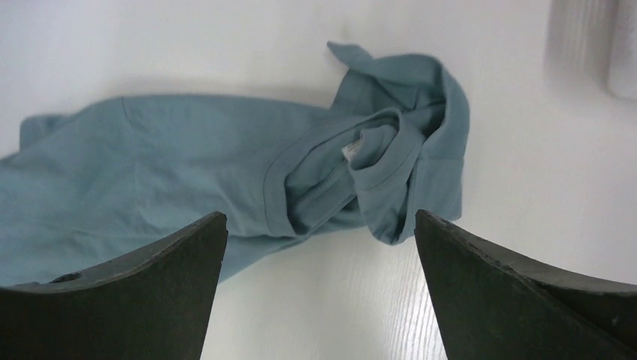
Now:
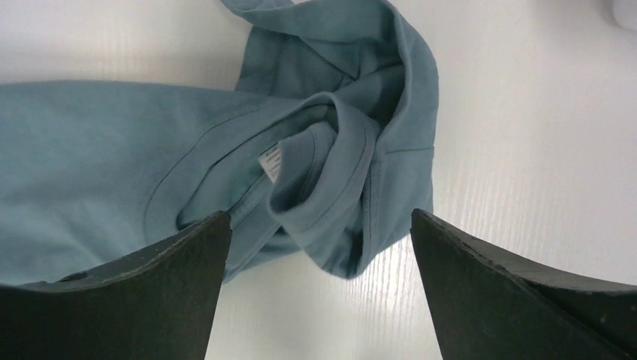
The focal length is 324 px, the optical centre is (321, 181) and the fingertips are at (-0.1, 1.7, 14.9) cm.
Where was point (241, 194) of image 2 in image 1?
[326, 174]
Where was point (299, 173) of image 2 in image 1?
[372, 150]
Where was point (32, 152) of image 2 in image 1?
[204, 136]
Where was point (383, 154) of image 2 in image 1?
[426, 155]
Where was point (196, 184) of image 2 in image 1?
[300, 159]
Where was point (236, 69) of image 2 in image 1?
[332, 97]
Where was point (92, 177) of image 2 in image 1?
[235, 153]
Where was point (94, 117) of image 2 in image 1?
[243, 117]
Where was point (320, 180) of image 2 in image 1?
[383, 157]
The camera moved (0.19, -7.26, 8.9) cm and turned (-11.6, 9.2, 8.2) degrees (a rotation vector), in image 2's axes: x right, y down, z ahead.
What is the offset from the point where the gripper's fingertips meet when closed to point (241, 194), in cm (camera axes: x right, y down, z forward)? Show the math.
In image 1: (326, 174)
Lens distortion: small
Corrected for the turn = (326, 174) rotated by (11.6, -9.2, -8.2) degrees = (267, 110)
Shift in y = 110 - 194 = -84 px
Pixels from centre = 110 - 181 = -71 px
Depth = (focal length · move down - pixels from centre · move ahead) / shift = (324 · (-7.26) - (-71) · 8.9) / (-84) = (-2352.24 - (-631.9)) / (-84) = -1720.34 / (-84) = 20.5 cm
Right of the camera = (x - centre x) · depth / focal length = (241 - 321) · 20.5 / 324 = -5.1 cm
Down from the camera = (y - centre y) · depth / focal length = (194 - 181) · 20.5 / 324 = 0.8 cm
Offset = (right, down, depth) - fingertips = (-5.1, 0.8, 20.5) - (-0.1, 1.7, 14.9) = (-5.0, -0.9, 5.6) cm
Between the fingers? no
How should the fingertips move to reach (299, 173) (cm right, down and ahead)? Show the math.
In image 1: (372, 150)
Lens distortion: small
Corrected for the turn = (372, 150) rotated by (11.6, -9.2, -8.2) degrees = (311, 79)
Shift in y = 79 - 173 = -94 px
Pixels from centre = 79 - 181 = -102 px
Depth = (focal length · move down - pixels from centre · move ahead) / shift = (324 · (-7.26) - (-102) · 8.9) / (-94) = (-2352.24 - (-907.8)) / (-94) = -1444.44 / (-94) = 15.4 cm
Right of the camera = (x - centre x) · depth / focal length = (299 - 321) · 15.4 / 324 = -1.0 cm
Down from the camera = (y - centre y) · depth / focal length = (173 - 181) · 15.4 / 324 = -0.4 cm
Offset = (right, down, depth) - fingertips = (-1.0, -0.4, 15.4) - (-0.1, 1.7, 14.9) = (-0.9, -2.1, 0.5) cm
Between the fingers? no
